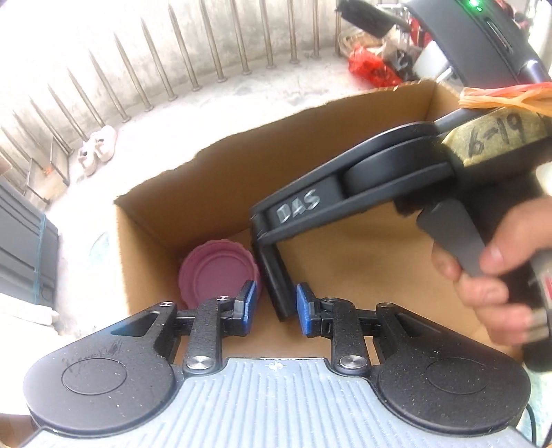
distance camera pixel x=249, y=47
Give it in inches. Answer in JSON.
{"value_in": 45.2}
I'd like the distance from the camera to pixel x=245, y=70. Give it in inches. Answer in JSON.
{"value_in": 48.4}
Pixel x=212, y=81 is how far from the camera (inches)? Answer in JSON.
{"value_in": 48.2}
